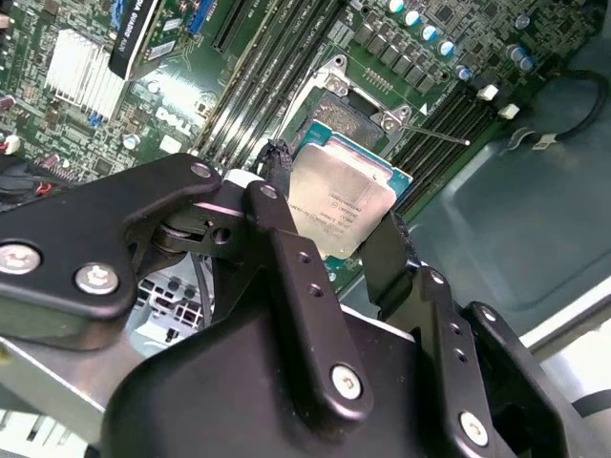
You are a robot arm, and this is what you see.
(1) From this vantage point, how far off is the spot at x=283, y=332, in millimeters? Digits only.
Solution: 73
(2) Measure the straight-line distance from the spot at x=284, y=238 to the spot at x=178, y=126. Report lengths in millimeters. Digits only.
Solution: 210
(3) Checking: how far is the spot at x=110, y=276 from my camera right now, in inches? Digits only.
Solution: 2.5
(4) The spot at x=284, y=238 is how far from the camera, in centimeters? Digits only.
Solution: 9.1
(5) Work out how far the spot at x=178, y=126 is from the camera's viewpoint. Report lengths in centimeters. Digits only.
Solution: 26.8
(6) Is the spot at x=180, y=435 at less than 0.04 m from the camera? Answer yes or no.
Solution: no
